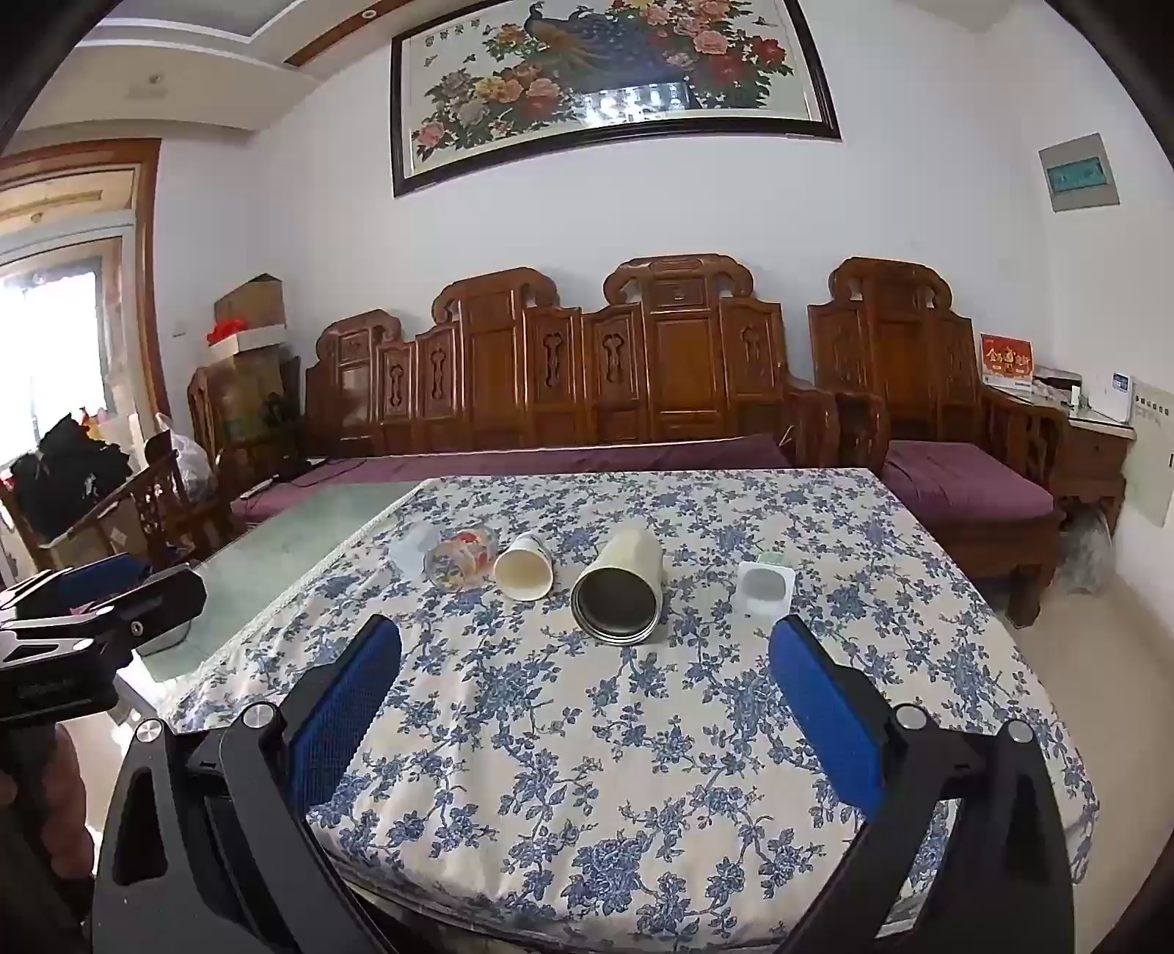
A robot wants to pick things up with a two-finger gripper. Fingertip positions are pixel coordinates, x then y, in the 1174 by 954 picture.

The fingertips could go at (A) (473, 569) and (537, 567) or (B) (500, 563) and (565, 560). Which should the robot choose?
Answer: B

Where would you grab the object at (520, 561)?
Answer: [[488, 575], [555, 558]]

